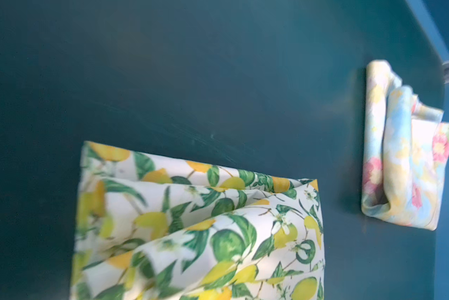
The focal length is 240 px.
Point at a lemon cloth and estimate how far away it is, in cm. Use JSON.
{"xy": [198, 241], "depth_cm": 12.1}
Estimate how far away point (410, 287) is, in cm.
39.4
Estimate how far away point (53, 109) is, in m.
0.12
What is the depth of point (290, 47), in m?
0.22
